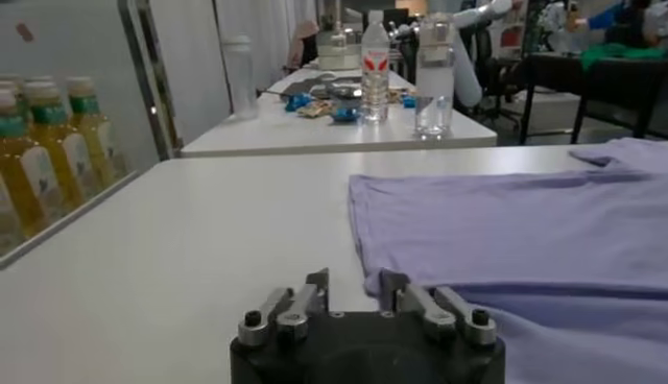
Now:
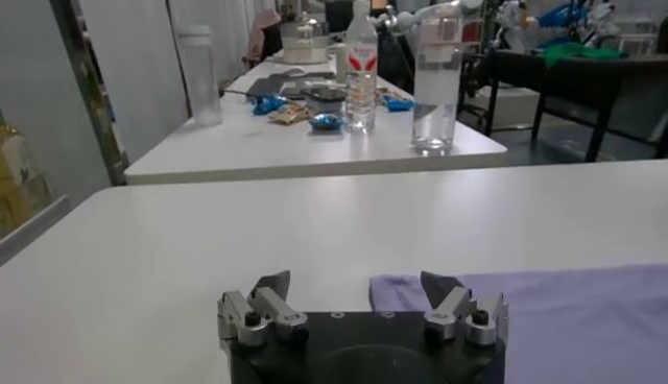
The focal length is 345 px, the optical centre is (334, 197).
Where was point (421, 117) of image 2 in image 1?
[421, 108]
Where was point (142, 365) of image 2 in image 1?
[196, 250]
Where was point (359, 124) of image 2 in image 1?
[374, 117]
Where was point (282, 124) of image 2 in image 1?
[308, 118]
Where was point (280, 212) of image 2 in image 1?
[296, 175]
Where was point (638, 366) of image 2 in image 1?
[524, 258]
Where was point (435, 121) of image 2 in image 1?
[433, 111]
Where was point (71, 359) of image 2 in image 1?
[154, 246]
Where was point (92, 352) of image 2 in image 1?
[166, 243]
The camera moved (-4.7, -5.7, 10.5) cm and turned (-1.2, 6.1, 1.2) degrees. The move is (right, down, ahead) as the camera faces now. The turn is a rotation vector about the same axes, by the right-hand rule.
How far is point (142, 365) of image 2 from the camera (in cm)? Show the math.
Match in image 1: (196, 250)
Lens distortion: small
With the camera's turn undone = (196, 250) rotated by (1.2, -6.1, -1.2) degrees = (153, 249)
Parallax in y = 249 − 365 = -116 px
Pixels from centre = 249 − 197 = 52 px
Depth = (focal length × move down − pixels from centre × move ahead) / parallax = (345 × (-5.7) − 52 × 10.5) / (-116) = (-1966.5 − 546) / (-116) = -2512.5 / (-116) = 21.7 cm
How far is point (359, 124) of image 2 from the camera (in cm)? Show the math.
Match in image 1: (374, 117)
Lens distortion: small
With the camera's turn undone = (374, 117) rotated by (1.2, -6.1, -1.2) degrees = (335, 109)
Parallax in x = 335 − 359 = -24 px
Pixels from centre = 335 − 334 = 1 px
Depth = (focal length × move right − pixels from centre × move ahead) / parallax = (345 × (-4.7) − 1 × 10.5) / (-24) = (-1621.5 − 10.5) / (-24) = -1632 / (-24) = 68.0 cm
